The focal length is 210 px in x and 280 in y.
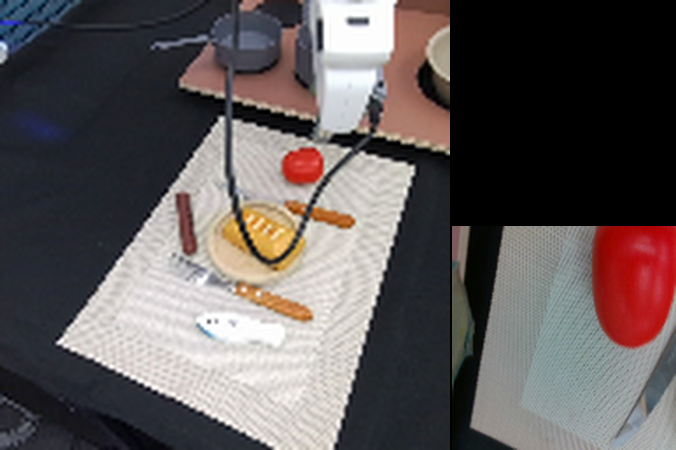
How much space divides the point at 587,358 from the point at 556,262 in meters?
0.068

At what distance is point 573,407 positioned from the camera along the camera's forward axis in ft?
0.679

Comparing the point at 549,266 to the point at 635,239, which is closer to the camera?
the point at 635,239

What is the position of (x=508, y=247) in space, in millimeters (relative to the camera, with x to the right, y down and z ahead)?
(-44, -55, 171)

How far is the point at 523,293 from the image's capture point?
0.181m

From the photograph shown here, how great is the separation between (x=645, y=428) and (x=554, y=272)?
0.460ft

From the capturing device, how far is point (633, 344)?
140 millimetres

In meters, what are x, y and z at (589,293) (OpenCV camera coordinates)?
(0.021, -0.029, 0.173)

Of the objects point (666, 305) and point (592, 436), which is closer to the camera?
point (666, 305)

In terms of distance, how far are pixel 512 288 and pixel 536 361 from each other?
0.178 ft

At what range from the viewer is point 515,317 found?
0.618 ft

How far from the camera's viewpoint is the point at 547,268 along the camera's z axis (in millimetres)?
173

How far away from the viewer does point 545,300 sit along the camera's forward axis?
7.12 inches

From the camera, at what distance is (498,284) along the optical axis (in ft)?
0.594

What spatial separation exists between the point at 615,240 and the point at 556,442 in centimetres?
16.4

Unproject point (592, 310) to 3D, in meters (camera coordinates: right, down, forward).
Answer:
(0.024, -0.018, 0.176)

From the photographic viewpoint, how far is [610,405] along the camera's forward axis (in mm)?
202

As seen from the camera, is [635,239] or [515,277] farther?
[515,277]

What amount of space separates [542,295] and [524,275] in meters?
0.018

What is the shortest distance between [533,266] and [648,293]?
9.2 cm

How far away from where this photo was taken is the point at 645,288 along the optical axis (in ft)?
0.411
